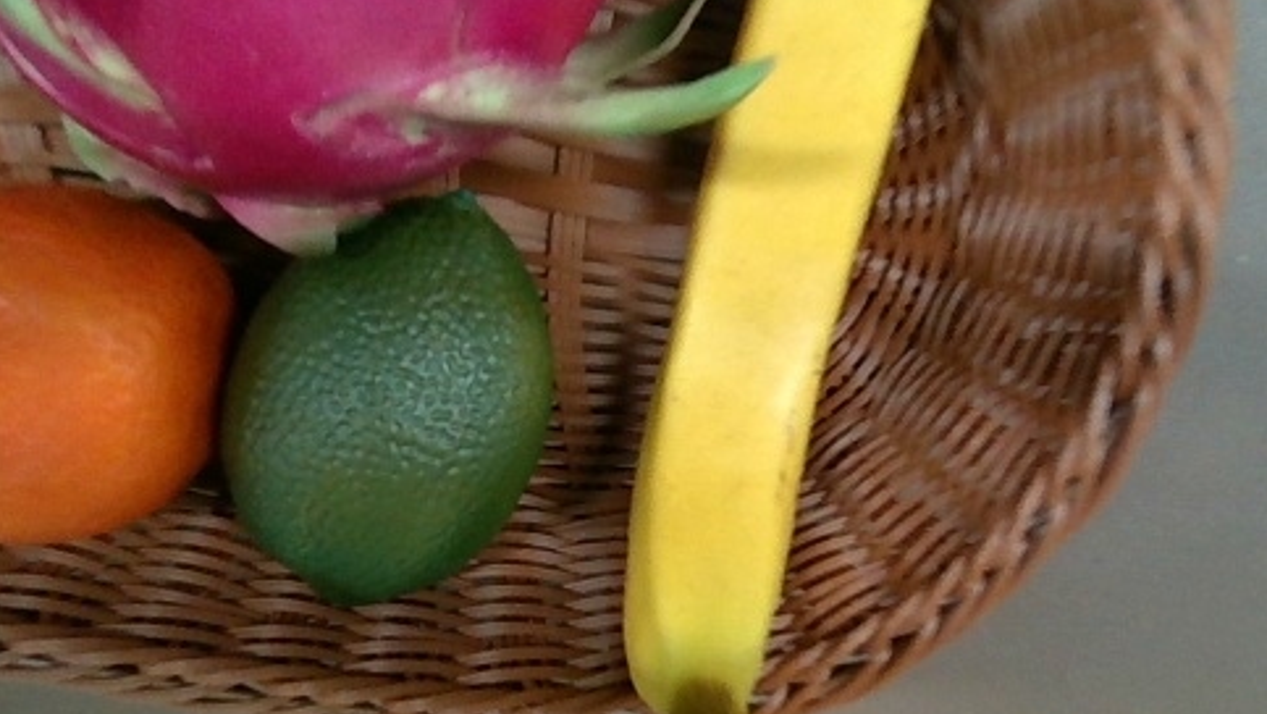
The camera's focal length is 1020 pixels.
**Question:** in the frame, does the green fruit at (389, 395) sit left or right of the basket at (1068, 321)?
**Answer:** Left.

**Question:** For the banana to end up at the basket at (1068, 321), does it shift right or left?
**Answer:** Right.

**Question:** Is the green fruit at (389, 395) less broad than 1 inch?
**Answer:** No.

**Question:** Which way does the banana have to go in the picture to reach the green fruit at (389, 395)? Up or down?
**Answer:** Down.

